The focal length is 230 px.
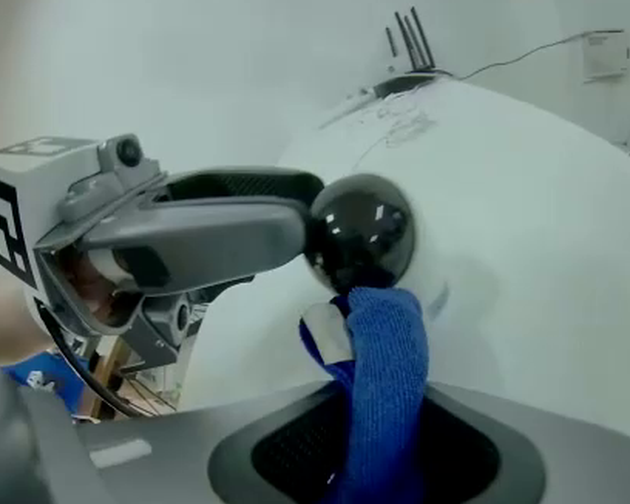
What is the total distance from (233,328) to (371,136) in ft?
1.386

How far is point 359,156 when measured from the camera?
0.411 metres

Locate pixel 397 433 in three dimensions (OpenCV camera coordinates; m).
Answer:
(0.027, 0.068, 0.068)

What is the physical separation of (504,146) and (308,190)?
26.1cm

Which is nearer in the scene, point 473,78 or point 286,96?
point 473,78

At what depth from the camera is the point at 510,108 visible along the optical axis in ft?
0.851

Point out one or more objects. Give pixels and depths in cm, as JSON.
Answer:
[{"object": "blue cloth", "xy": [379, 421], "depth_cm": 7.1}]

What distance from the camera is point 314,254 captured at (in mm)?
125

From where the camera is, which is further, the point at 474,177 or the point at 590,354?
the point at 474,177

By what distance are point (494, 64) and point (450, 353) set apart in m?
1.008

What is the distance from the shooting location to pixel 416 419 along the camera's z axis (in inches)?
2.80

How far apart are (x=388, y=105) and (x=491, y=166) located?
437 mm

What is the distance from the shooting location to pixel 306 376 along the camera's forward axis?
185 millimetres

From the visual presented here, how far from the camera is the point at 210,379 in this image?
259 mm

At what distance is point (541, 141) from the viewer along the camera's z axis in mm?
184

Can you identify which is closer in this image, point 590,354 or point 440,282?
point 590,354

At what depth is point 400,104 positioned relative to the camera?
50.4cm

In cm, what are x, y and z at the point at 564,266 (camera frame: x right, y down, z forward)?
(17.2, 0.7, 10.5)
